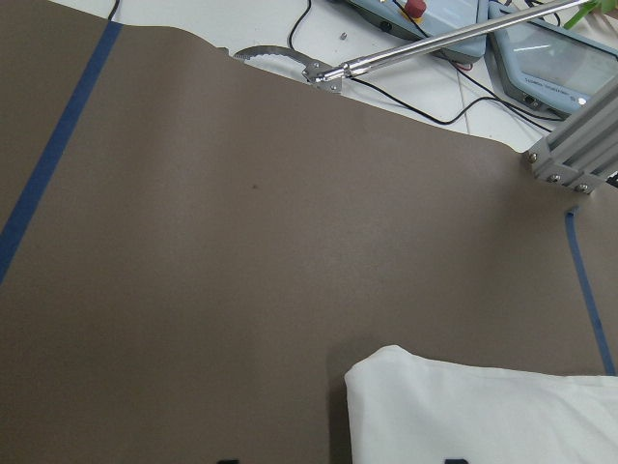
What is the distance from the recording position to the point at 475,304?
313mm

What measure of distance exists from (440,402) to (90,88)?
0.971ft

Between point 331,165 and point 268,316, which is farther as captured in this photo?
point 331,165

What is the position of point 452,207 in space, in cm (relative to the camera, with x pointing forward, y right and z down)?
(35.5, 11.3, -2.2)

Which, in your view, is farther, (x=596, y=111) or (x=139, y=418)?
(x=596, y=111)

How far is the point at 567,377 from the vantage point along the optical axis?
308mm

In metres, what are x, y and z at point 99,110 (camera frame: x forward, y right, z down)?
(0.287, -0.134, -0.079)

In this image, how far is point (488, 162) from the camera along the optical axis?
39.9 cm

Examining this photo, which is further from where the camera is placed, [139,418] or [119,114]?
[119,114]

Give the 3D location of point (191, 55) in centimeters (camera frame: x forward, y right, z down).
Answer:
(33.7, -8.8, -13.4)

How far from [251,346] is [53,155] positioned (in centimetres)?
15.9

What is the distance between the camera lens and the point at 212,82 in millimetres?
334

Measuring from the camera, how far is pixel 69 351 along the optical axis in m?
0.21

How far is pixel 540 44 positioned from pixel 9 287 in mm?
823

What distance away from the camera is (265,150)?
31.9 centimetres

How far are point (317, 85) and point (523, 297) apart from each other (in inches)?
12.41

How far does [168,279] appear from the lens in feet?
0.81

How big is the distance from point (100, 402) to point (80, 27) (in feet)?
0.85

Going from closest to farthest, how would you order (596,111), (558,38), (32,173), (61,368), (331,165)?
1. (61,368)
2. (32,173)
3. (331,165)
4. (596,111)
5. (558,38)

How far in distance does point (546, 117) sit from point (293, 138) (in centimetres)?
47.4

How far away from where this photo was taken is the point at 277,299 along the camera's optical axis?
0.865 feet

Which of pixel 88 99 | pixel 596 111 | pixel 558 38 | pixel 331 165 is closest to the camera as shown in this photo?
pixel 88 99

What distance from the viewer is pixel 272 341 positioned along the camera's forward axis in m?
0.25
